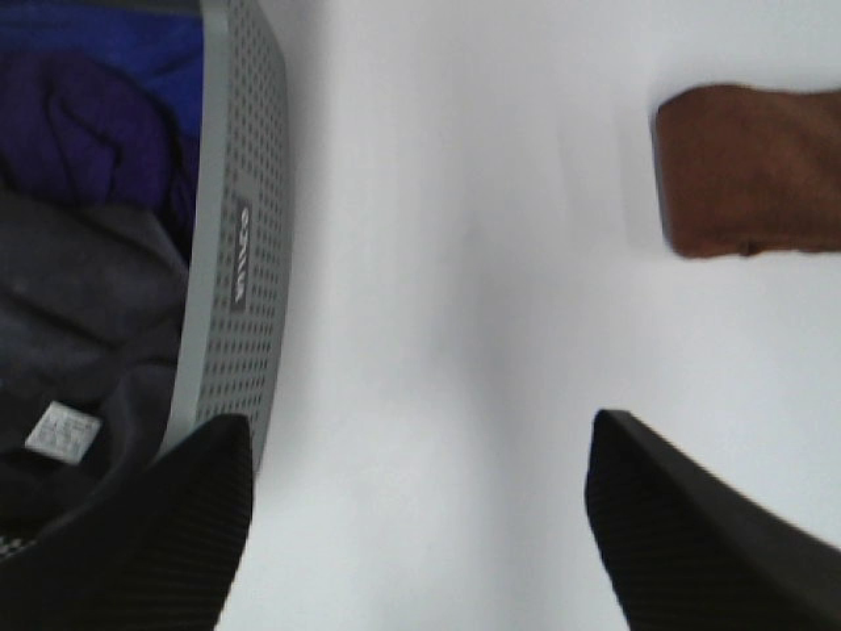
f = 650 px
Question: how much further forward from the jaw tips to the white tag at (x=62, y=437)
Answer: 22.9 cm

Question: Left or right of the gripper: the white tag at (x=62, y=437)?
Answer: left

